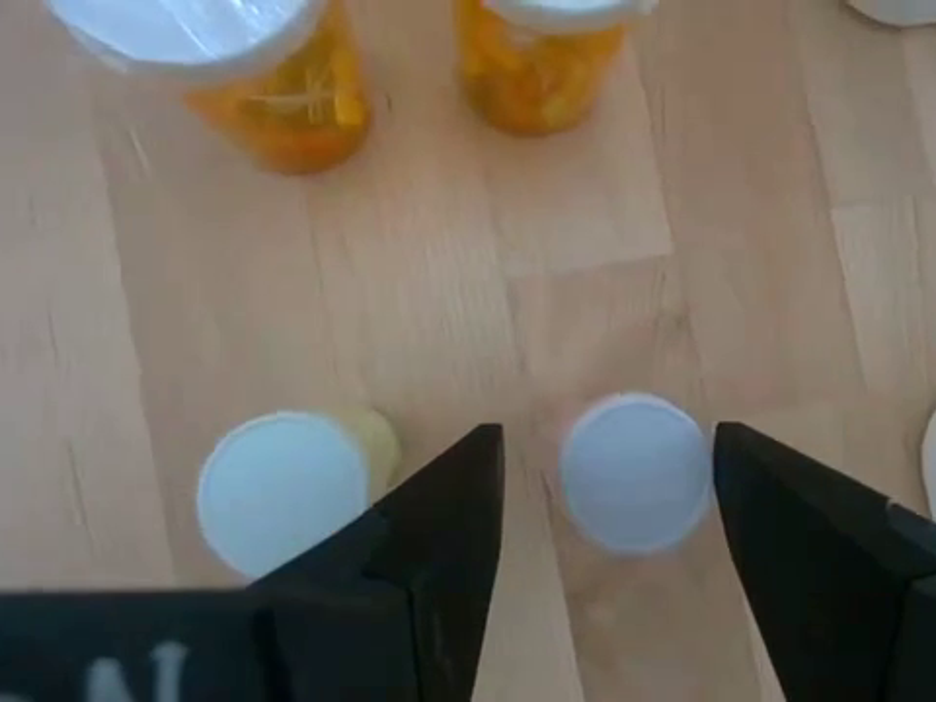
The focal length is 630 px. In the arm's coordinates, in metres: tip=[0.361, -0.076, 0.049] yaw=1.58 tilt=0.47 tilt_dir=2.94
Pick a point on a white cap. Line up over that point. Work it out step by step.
White cap: pixel (638, 470)
Spot straight below the gripper: (621, 458)
Gap right in the picture ≈ 0.002 m
Gap up in the picture ≈ -0.002 m
Picture right, in the arm's axes = (cos(yaw), sin(yaw)) = (cos(1.58), sin(1.58)) = (-0.009, 1.000)
Picture up, in the arm's axes = (-sin(yaw), cos(yaw)) = (-1.000, -0.009)
Move = gap right × picture right + gap up × picture up = 0.002 × (-0.009, 1.000) + (-0.002) × (-1.000, -0.009) = (0.002, 0.002) m
Target = tip + move = (0.361, -0.076) + (0.002, 0.002) = (0.363, -0.074) m
Length of the move = √(0.002² + 0.002²) = 0.003 m
Lined up before the move (within 0.02 m)? 0.003 < 0.02, so yes
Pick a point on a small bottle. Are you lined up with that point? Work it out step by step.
Small bottle: pixel (539, 45)
Spot straight below the gripper: (621, 458)
Gap right in the picture ≈ -0.014 m
Gap up in the picture ≈ 0.078 m
Picture right, in the arm's axes = (cos(yaw), sin(yaw)) = (cos(1.58), sin(1.58)) = (-0.009, 1.000)
Picture up, in the arm's axes = (-sin(yaw), cos(yaw)) = (-1.000, -0.009)
Move = gap right × picture right + gap up × picture up = -0.014 × (-0.009, 1.000) + 0.078 × (-1.000, -0.009) = (-0.078, -0.015) m
Target = tip + move = (0.361, -0.076) + (-0.078, -0.015) = (0.283, -0.091) m
Length of the move = √((-0.078)² + (-0.015)²) = 0.079 m
Lined up (within 0.02 m)? 0.079 ≥ 0.02, so no
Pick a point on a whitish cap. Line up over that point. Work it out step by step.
Whitish cap: pixel (203, 39)
Spot straight below the gripper: (621, 458)
Gap right in the picture ≈ -0.067 m
Gap up in the picture ≈ 0.066 m
Picture right, in the arm's axes = (cos(yaw), sin(yaw)) = (cos(1.58), sin(1.58)) = (-0.009, 1.000)
Picture up, in the arm's axes = (-sin(yaw), cos(yaw)) = (-1.000, -0.009)
Move = gap right × picture right + gap up × picture up = -0.067 × (-0.009, 1.000) + 0.066 × (-1.000, -0.009) = (-0.065, -0.068) m
Target = tip + move = (0.361, -0.076) + (-0.065, -0.068) = (0.296, -0.144) m
Length of the move = √((-0.065)² + (-0.068)²) = 0.094 m
Lined up before the move (within 0.02 m)? 0.094 ≥ 0.02, so no
